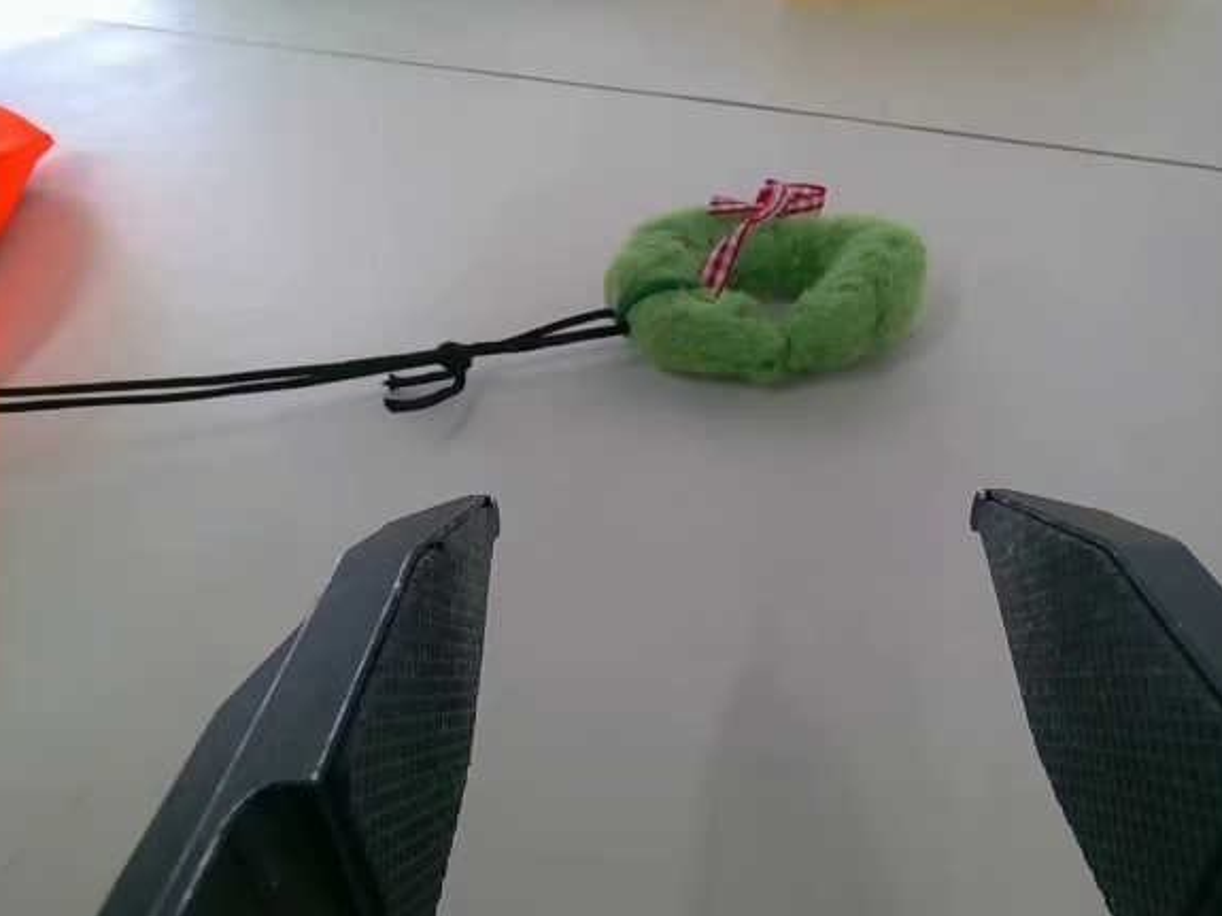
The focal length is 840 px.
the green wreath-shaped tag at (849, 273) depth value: 19.9 centimetres
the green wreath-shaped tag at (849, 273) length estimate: 7.6 centimetres
